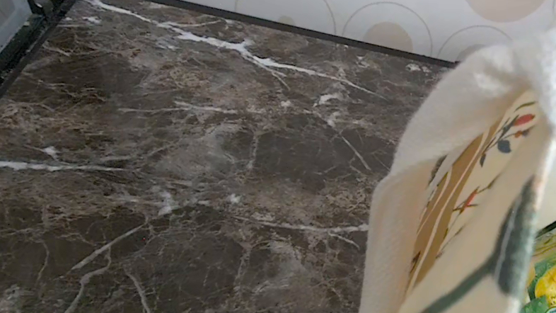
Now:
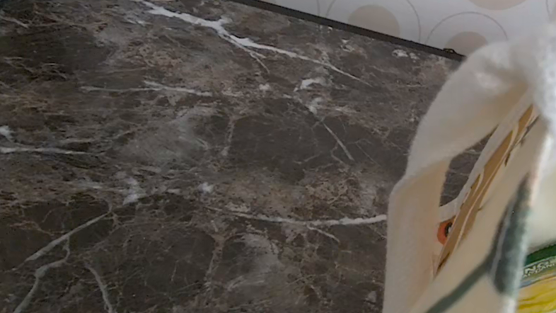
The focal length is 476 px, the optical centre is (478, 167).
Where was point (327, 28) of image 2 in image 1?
[343, 46]
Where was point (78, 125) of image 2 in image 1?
[116, 144]
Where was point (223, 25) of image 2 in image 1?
[246, 47]
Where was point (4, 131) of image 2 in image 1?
[50, 151]
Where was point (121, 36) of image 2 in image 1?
[153, 61]
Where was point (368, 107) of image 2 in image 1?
[384, 119]
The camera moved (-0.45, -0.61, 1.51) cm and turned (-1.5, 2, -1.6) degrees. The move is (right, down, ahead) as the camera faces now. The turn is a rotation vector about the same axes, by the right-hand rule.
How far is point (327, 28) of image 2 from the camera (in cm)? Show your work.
Same point in image 1: (343, 46)
Lens distortion: small, but non-square pixels can throw off triangulation
Depth ~ 47.9 cm
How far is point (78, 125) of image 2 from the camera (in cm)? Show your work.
Same point in image 1: (116, 144)
Lens distortion: small
With the camera's turn undone = (116, 144) rotated by (1.5, -2, 1.6) degrees = (89, 120)
Parallax in x = 89 - 78 = 11 px
Pixels from centre = 89 - 478 = -389 px
Depth = (focal length * move right - pixels from centre * move ahead) / parallax = (476 * (-0.45) - (-389) * 1.51) / 11 = (-214.2 - (-587.39)) / 11 = 373.19 / 11 = 33.9 cm
